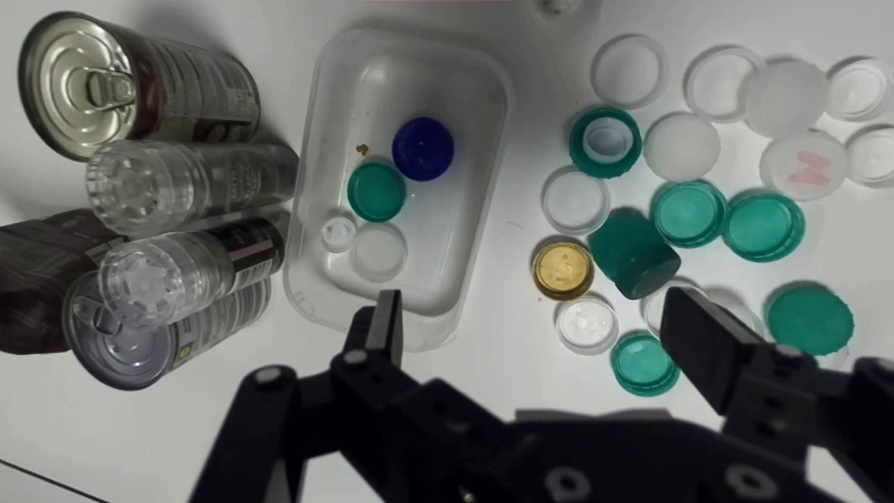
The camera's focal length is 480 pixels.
To land on the container at (x=392, y=77), should the green cap at (x=377, y=187) move up or down on screen? -> up
For the small white cap at (x=588, y=329), the stationary target, which direction must the green cap at (x=377, y=187) be moved horizontally in the image? -> right
To reach the small white cap at (x=588, y=329), which way would the container at (x=392, y=77) need to slide across the image, right or left? -> right
Which direction, right or left, would a robot push the small white cap at (x=588, y=329) to get it to the blue cap at (x=423, y=140)? -> left
Which way does the container at (x=392, y=77) have to go in the picture to reach the small white cap at (x=588, y=329)? Up or down? -> down
Is the small white cap at (x=588, y=329) down or up from the blue cap at (x=423, y=140), going by the image? -> down
Would the robot find the small white cap at (x=588, y=329) too wide for its fingers, which open to 8 cm? -> No
